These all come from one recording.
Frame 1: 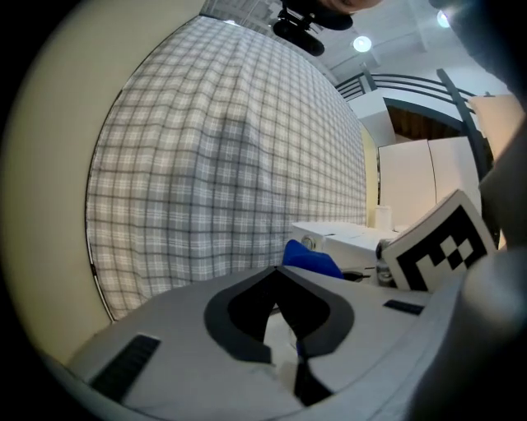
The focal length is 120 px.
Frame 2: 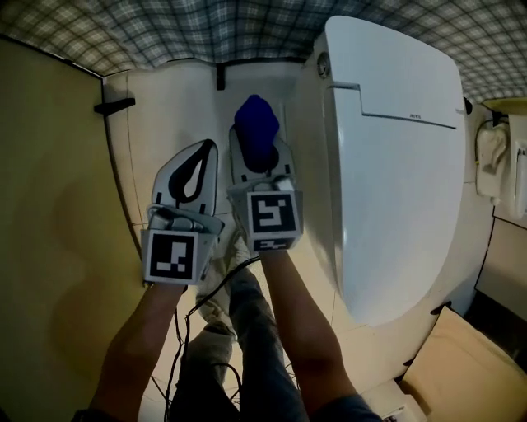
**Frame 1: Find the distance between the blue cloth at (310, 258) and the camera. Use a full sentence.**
Measured from the camera, the blue cloth at (310, 258) is 141 mm away.

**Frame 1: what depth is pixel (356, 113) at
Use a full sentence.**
The distance from the camera to pixel (356, 113) is 1130 mm.

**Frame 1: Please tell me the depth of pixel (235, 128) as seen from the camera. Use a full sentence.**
From the lens, pixel (235, 128) is about 389 mm away.

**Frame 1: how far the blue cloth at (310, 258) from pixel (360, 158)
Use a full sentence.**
The 3D distance between the blue cloth at (310, 258) and pixel (360, 158) comes to 1415 mm.

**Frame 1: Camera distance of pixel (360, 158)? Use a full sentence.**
From the look of it, pixel (360, 158) is 1084 mm from the camera.

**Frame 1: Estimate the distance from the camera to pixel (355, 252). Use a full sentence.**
The image puts pixel (355, 252) at a depth of 197 mm.

